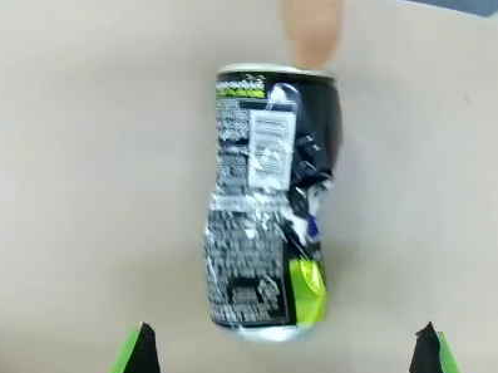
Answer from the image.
(1) I'm about to grab the can. How wide is it? A rough figure will do. Tell me briefly.
Solution: Just about 4 cm.
(2) Estimate the actual length of the can. A rough figure will do. Tell me briefly.
Solution: Around 10 cm long.
(3) I'd like the distance from the camera to the can. A rough figure will do. Tell me briefly.
Solution: Roughly 18 cm.
